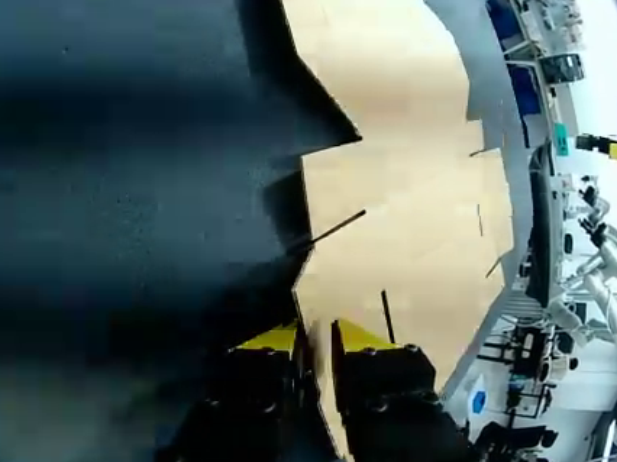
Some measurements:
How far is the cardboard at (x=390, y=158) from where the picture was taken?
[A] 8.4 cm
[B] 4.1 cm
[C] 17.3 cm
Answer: C
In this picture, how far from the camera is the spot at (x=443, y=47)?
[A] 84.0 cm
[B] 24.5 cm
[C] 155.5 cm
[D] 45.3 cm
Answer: B
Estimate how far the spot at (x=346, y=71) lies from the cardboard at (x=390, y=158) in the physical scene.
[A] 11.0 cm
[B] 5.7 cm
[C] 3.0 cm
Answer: B
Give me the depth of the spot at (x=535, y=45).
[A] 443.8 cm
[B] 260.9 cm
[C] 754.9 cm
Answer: B
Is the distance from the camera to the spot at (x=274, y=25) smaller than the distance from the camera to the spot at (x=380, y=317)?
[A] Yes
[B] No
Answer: A
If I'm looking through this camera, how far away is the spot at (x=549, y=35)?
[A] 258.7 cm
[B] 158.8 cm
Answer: A
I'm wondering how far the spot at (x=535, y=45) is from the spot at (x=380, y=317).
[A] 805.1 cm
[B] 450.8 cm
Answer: B
